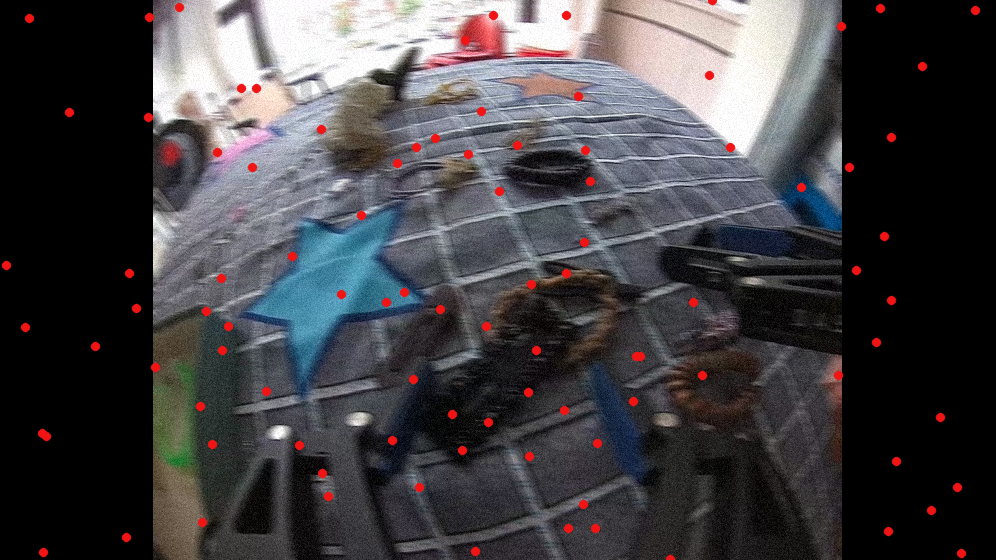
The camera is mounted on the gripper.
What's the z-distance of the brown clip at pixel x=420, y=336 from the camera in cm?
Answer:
13.0 centimeters
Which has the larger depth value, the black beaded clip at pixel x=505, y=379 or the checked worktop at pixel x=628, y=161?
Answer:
the checked worktop
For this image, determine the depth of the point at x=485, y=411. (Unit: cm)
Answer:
10.8 centimeters
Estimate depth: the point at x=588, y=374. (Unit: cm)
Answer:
12.0 centimeters
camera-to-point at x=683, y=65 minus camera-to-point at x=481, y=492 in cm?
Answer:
84.7 centimeters
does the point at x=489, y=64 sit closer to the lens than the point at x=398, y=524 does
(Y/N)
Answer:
N
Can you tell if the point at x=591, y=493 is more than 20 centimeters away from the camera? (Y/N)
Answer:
N
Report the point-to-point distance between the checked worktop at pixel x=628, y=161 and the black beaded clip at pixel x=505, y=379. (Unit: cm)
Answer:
19.9 centimeters
